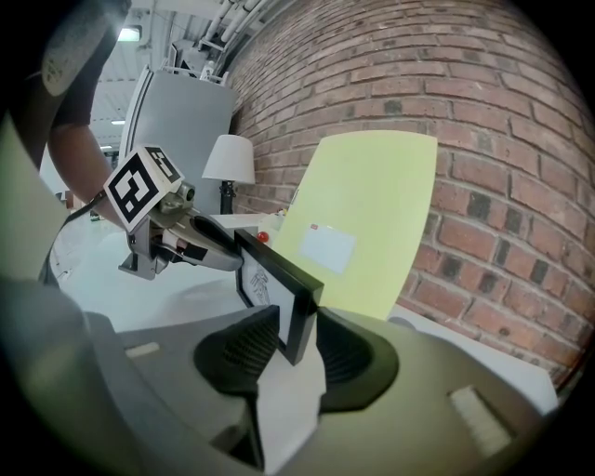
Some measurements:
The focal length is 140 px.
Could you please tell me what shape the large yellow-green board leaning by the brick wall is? The board is roughly rectangular.
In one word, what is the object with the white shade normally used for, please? Lighting
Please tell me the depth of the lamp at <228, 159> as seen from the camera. 421 millimeters
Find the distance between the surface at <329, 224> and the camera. 218 millimeters
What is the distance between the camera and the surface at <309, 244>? 232 millimeters
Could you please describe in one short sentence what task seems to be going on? A black-framed item is being handled with two grippers.
